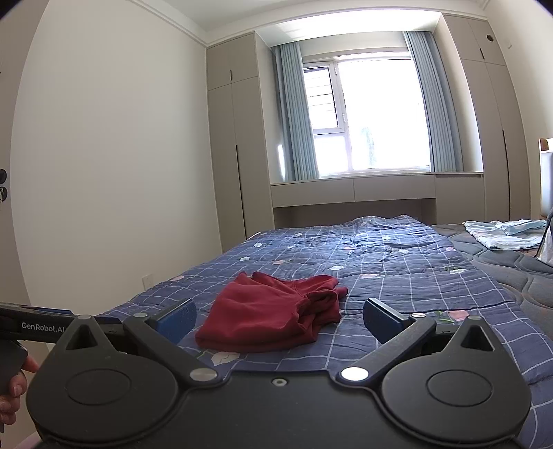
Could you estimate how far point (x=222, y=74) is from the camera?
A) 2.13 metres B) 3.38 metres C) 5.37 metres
A) 2.13 metres
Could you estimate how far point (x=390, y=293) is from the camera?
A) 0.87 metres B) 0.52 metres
B) 0.52 metres
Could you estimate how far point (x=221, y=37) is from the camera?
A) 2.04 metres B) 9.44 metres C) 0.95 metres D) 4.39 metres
A) 2.04 metres
